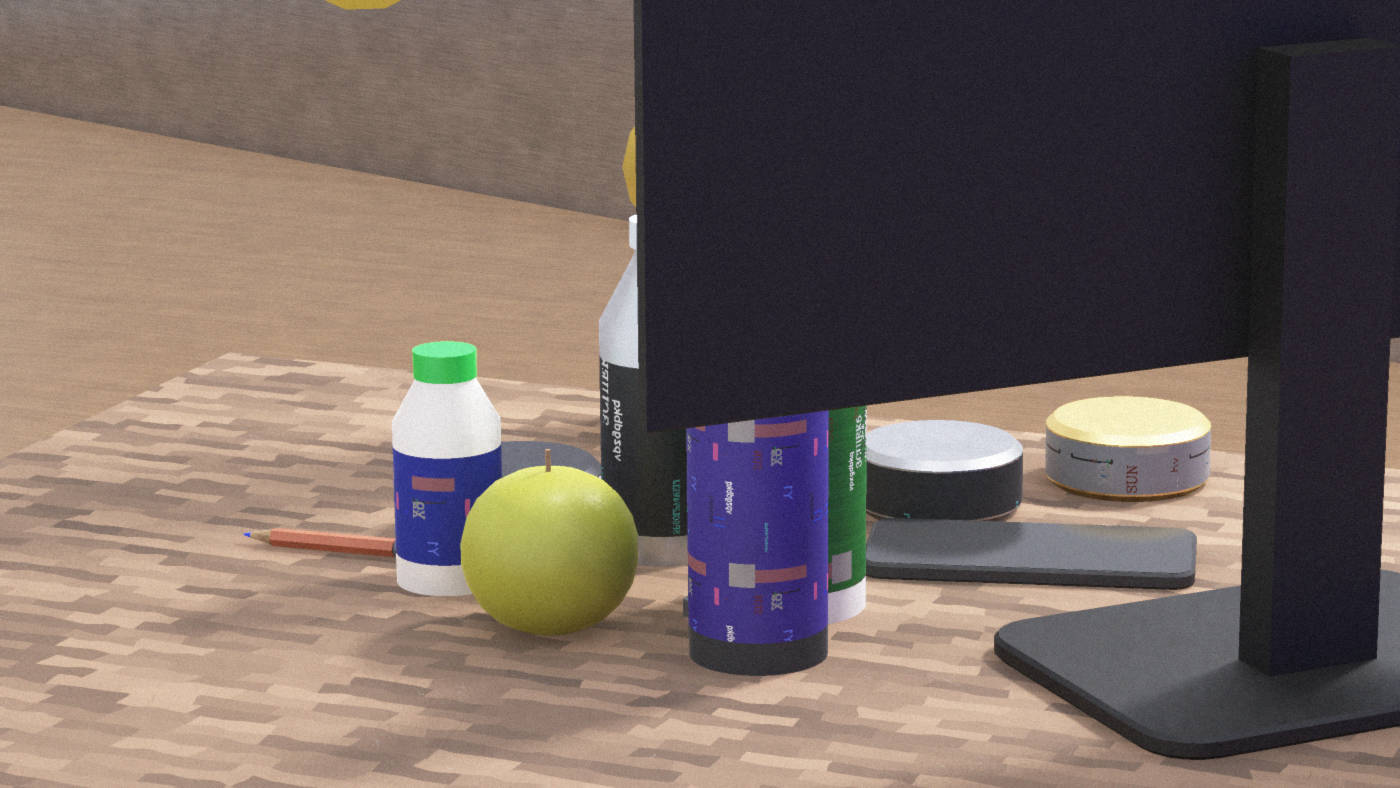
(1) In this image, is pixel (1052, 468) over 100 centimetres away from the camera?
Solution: yes
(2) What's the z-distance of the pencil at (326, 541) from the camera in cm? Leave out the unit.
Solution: 177
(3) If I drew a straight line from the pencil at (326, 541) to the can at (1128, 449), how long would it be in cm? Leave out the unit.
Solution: 41
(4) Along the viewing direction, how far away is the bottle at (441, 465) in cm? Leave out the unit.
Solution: 169
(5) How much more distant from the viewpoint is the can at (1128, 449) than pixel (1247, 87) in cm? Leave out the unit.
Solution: 32
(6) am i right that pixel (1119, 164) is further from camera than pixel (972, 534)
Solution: no
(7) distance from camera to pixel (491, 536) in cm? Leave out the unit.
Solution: 162
